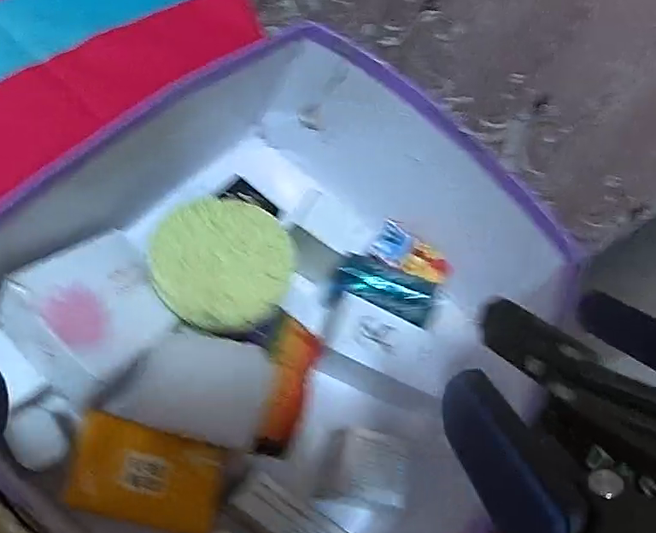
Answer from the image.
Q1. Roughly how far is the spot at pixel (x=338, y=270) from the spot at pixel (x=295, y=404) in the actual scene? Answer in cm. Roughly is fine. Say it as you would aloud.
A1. Eleven centimetres

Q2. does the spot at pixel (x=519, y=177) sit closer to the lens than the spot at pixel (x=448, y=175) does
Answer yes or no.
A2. No

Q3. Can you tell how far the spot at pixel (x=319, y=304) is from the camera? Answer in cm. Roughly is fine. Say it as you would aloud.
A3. Thirty-five centimetres

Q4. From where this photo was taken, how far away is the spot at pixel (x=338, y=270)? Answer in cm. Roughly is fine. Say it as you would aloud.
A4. Thirty-seven centimetres

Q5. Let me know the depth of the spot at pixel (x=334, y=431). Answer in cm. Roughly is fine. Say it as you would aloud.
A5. Thirty-one centimetres

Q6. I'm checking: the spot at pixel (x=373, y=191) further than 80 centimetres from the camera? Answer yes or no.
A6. No

